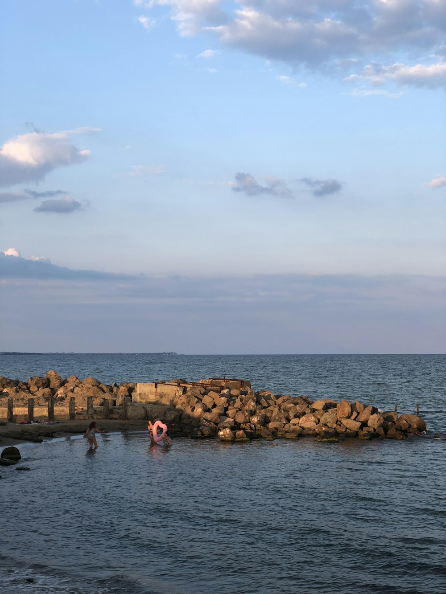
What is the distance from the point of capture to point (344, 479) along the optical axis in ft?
84.6

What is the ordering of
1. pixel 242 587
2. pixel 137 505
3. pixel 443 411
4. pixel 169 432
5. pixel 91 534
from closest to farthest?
1. pixel 242 587
2. pixel 91 534
3. pixel 137 505
4. pixel 169 432
5. pixel 443 411

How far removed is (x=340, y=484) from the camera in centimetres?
2497

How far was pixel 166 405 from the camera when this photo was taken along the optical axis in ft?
147

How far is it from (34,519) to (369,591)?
35.9ft

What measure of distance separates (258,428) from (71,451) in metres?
12.4

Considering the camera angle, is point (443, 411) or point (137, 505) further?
point (443, 411)

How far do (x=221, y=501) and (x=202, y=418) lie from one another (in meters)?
17.7

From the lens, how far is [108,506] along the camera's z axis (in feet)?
69.3

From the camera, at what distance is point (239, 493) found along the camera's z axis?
23328 millimetres

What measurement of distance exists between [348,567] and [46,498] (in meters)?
11.7

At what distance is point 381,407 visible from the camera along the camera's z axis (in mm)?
59188

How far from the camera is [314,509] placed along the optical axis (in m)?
21.1

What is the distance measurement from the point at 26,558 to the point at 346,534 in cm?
932

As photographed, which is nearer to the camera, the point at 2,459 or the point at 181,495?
the point at 181,495

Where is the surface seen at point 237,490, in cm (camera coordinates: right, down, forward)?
(58, 775, 2375)

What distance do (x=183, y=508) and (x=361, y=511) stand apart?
6.23 metres

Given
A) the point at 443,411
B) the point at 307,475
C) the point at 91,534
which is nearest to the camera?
the point at 91,534

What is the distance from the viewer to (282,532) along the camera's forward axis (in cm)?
1839

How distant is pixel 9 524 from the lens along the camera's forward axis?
18.7m

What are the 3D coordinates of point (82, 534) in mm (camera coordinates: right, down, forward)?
(-4261, 7212, 18000)

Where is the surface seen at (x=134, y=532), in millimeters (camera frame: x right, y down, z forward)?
(-2734, 7273, 18359)

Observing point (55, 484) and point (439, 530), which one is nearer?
point (439, 530)
